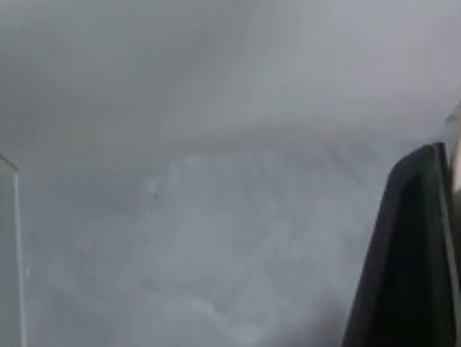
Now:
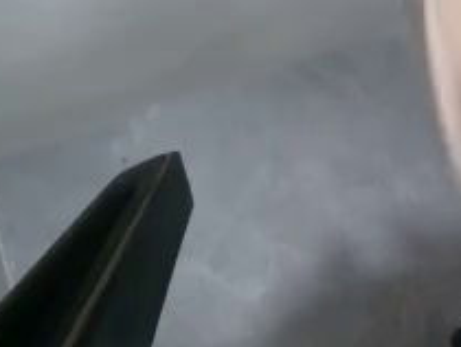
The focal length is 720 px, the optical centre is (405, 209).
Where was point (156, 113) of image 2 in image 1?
[193, 161]
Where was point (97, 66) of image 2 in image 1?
[199, 112]
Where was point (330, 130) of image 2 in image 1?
[343, 207]
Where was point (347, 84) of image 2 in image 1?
[365, 170]
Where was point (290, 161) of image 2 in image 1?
[304, 227]
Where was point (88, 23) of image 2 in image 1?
[225, 77]
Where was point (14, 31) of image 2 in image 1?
[170, 71]
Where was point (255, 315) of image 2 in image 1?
out of view
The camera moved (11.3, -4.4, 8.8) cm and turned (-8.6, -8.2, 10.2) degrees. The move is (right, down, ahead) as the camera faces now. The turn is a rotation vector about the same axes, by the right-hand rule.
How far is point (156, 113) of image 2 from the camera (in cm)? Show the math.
Match in image 1: (193, 161)
Lens distortion: small
Corrected for the turn = (193, 161) rotated by (8.6, 8.2, -10.2) degrees = (284, 83)
Parallax in x = 284 - 156 = 128 px
Pixels from centre = 284 - 405 = -121 px
Depth = (focal length * move right - pixels from centre * move ahead) / parallax = (720 * 11.3 - (-121) * 8.8) / 128 = (8136 - (-1064.8)) / 128 = 9200.8 / 128 = 71.9 cm
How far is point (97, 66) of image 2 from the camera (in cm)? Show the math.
Match in image 1: (199, 112)
Lens distortion: small
Corrected for the turn = (199, 112) rotated by (8.6, 8.2, -10.2) degrees = (279, 34)
Parallax in x = 279 - 97 = 182 px
Pixels from centre = 279 - 405 = -126 px
Depth = (focal length * move right - pixels from centre * move ahead) / parallax = (720 * 11.3 - (-126) * 8.8) / 182 = (8136 - (-1108.8)) / 182 = 9244.8 / 182 = 50.8 cm
